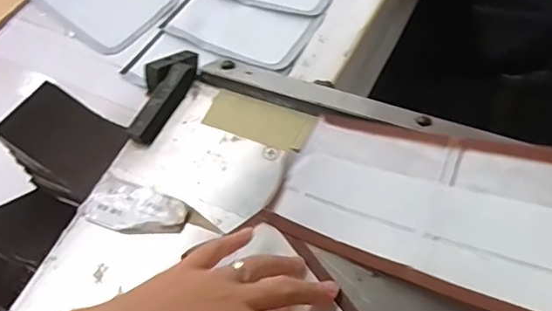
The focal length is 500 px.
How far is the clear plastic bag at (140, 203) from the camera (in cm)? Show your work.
Endpoints: (89, 195), (184, 224)
Actual size ≈ 7.5 cm
Size in pixels = √((184 - 89)² + (224 - 195)²) = 99 px
Depth = focal length · actual size / size in pixels = 500 · 7.5 / 99 = 37.9 cm
